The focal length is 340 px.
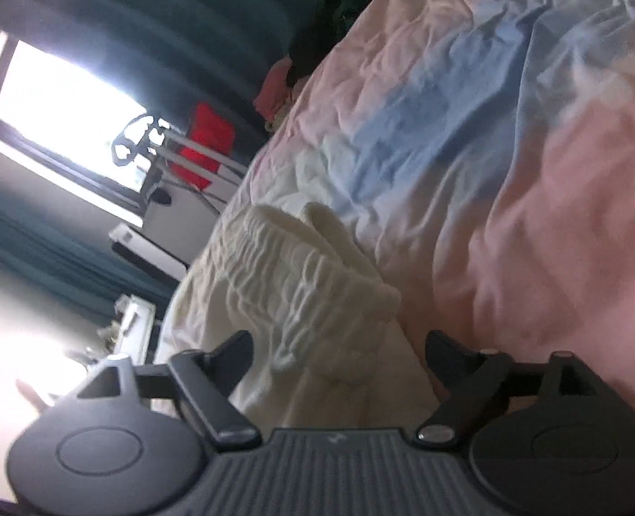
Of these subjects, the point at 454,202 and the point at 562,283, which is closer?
the point at 562,283

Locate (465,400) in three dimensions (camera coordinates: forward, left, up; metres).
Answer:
(0.067, -0.033, -0.032)

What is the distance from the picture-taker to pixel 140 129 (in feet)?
4.478

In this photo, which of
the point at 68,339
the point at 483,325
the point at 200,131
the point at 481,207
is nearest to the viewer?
the point at 483,325

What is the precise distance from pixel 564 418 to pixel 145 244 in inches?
60.56

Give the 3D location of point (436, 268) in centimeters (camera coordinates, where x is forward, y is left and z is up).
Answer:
(19.6, -7.1, -0.6)

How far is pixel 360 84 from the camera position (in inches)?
16.19

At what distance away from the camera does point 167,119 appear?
156.3 centimetres

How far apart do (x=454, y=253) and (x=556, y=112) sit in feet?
0.349

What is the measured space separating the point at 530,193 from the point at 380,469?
158 millimetres

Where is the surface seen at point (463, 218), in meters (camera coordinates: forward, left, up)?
(0.189, -0.086, 0.024)

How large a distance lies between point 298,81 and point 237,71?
47.2 cm

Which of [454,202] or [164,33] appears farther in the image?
[164,33]

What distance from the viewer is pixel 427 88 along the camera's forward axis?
29.5cm

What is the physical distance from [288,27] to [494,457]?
1.768 m

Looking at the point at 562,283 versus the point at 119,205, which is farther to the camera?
the point at 119,205

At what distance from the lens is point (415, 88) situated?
31.2 cm

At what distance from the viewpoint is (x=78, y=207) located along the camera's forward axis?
1753 mm

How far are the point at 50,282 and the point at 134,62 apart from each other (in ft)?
4.817

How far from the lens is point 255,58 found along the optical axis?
1460 mm

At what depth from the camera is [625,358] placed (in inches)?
3.30

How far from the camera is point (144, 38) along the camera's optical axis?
1.294 m

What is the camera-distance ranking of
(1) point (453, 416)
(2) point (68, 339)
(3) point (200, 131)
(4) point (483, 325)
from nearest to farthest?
(1) point (453, 416) → (4) point (483, 325) → (3) point (200, 131) → (2) point (68, 339)
